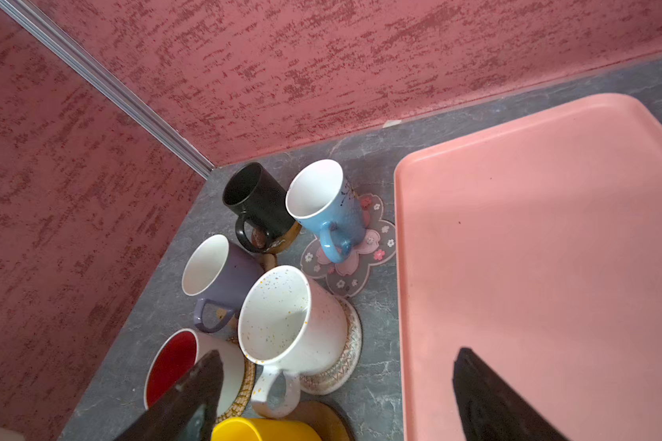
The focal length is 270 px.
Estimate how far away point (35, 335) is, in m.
0.50
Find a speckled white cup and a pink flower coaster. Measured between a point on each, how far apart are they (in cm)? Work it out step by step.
Speckled white cup: pixel (292, 319), depth ≈ 34.1 cm
Pink flower coaster: pixel (348, 275), depth ≈ 36.1 cm
Offset in the image plane ≈ 8.7 cm
Depth offset = 36.1 − 34.1 = 2.0 cm
Straight-line distance = √(offset in the image plane² + depth offset²) = √(8.7² + 2.0²) = 8.9 cm
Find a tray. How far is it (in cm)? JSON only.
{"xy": [558, 212], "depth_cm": 27.5}
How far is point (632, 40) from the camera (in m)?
0.33
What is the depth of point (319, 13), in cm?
39.1
